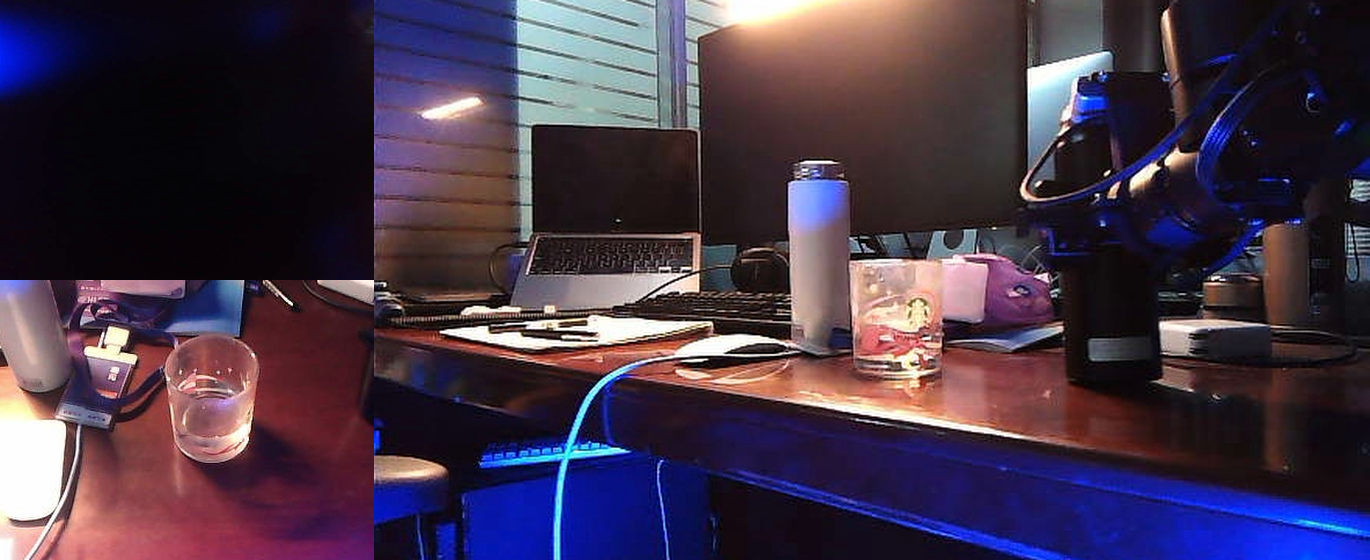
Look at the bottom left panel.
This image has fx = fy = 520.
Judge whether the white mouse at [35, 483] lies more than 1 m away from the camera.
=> nope
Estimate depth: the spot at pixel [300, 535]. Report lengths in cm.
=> 44.5 cm
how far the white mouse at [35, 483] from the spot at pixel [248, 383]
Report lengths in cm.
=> 21.3 cm
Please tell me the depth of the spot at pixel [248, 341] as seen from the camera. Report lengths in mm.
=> 595 mm
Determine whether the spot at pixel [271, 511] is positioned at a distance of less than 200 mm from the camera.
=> nope
